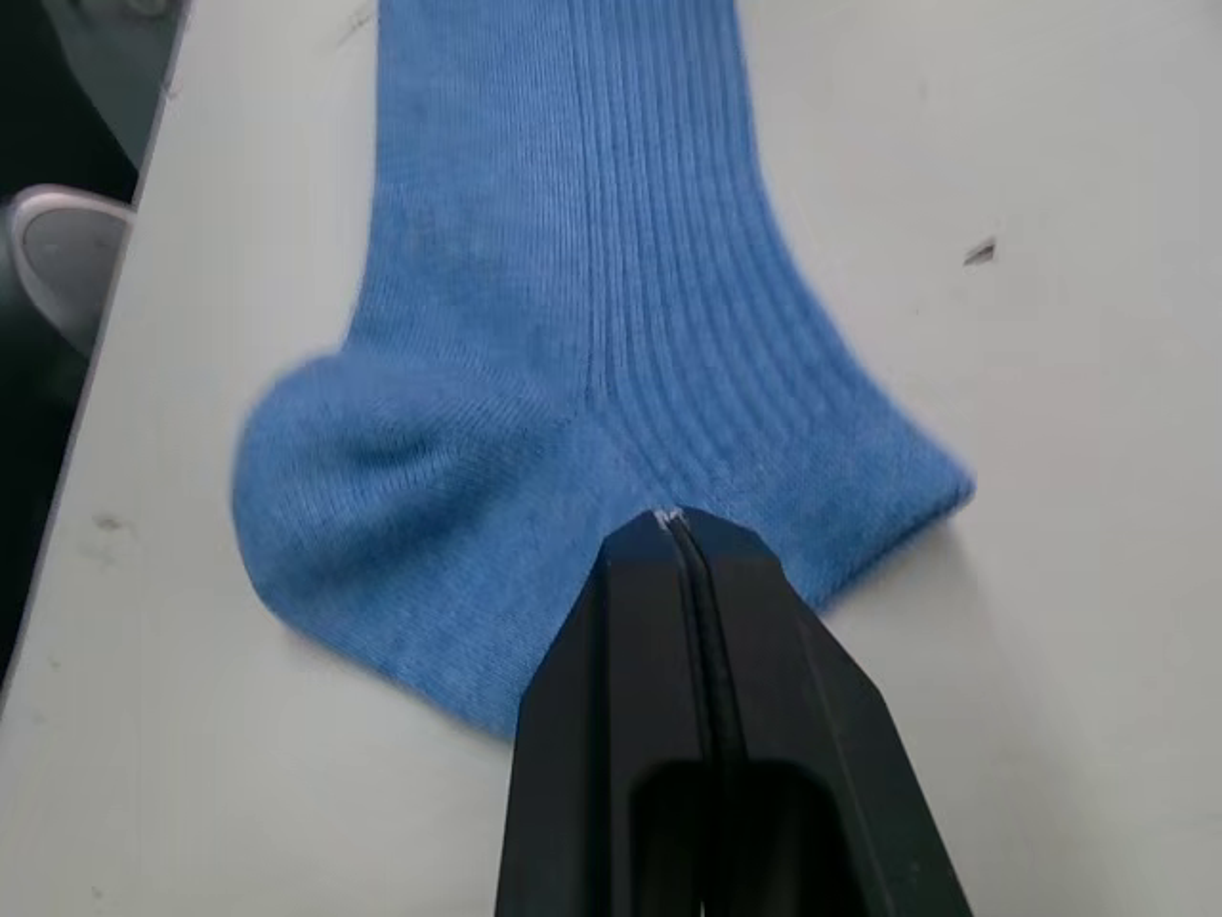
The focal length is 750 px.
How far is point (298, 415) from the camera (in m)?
0.11
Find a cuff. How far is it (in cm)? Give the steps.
Pixel: (841, 478)
Endpoints: (801, 436), (885, 555)
Span in pixels = √((885 - 801)² + (555 - 436)²) = 146 px
Physical span ≈ 2.1 cm
Distance = focal length · physical span / span in pixels = 750 · 2.1 / 146 = 10.8 cm
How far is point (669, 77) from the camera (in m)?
0.16
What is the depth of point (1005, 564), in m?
0.11
